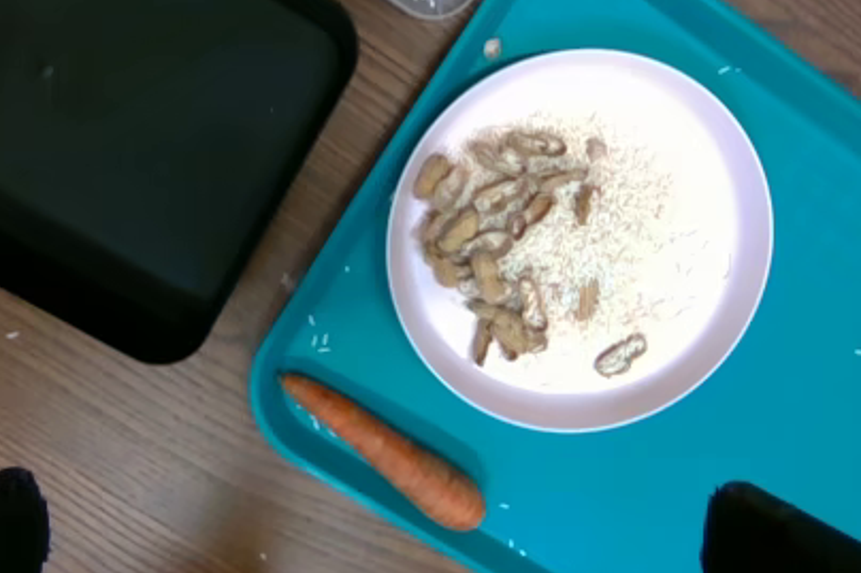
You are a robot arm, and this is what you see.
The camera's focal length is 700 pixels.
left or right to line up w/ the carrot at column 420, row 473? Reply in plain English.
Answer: To bring the tool in line with the carrot at column 420, row 473, nudge it right.
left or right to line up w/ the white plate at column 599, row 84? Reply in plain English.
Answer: To bring the tool in line with the white plate at column 599, row 84, nudge it right.
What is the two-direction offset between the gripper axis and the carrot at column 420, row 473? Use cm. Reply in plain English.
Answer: The sideways and vertical offset from the gripper's axis to the carrot at column 420, row 473 is 2.2 centimeters right and 17.7 centimeters down.
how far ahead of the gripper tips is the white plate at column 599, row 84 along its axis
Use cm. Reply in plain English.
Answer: Along where the gripper points, the separation between its tips and the white plate at column 599, row 84 is 26.6 centimeters.
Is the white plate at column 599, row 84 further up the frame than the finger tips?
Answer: Yes.
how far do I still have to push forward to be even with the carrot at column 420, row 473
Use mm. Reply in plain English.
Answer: The axial distance from the jaws to the carrot at column 420, row 473 is 197 millimeters.
